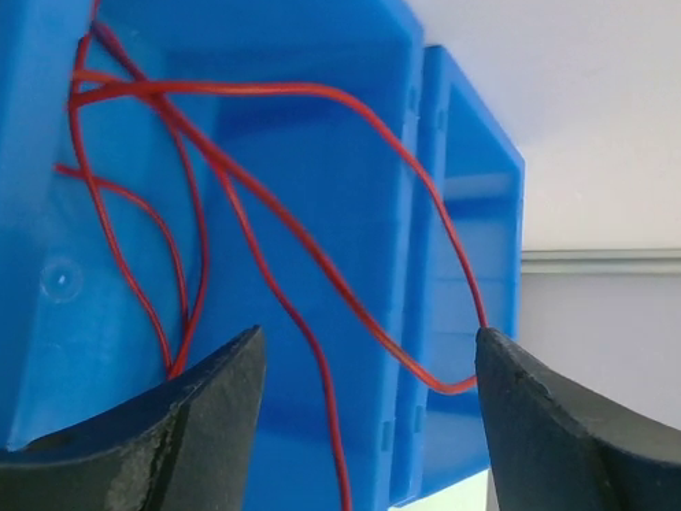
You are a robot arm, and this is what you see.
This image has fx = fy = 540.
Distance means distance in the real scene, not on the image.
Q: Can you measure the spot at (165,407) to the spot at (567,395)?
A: ~2.7 in.
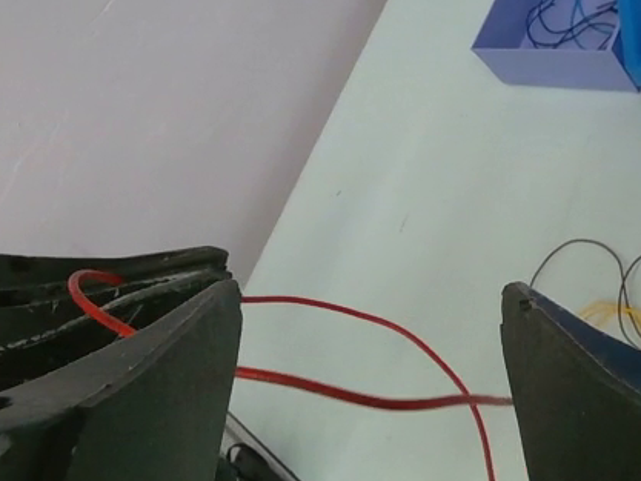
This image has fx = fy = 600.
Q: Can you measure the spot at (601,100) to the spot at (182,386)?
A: ~22.9 in.
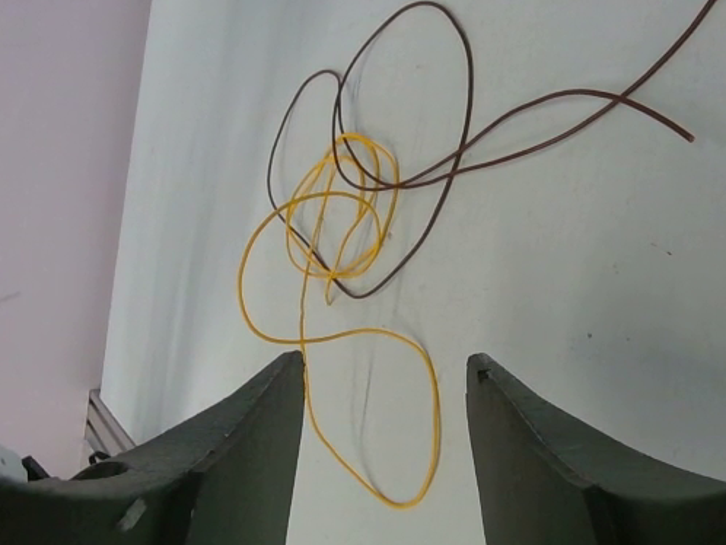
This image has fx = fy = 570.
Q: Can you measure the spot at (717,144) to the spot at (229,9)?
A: ~18.3 in.
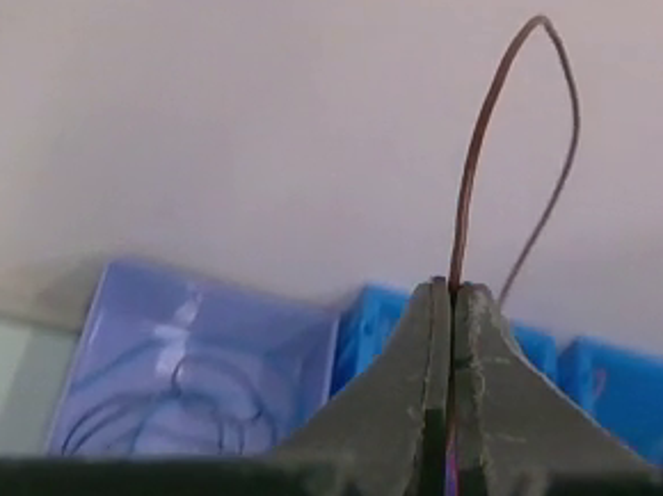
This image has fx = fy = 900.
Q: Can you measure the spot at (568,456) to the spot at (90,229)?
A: ~22.6 in.
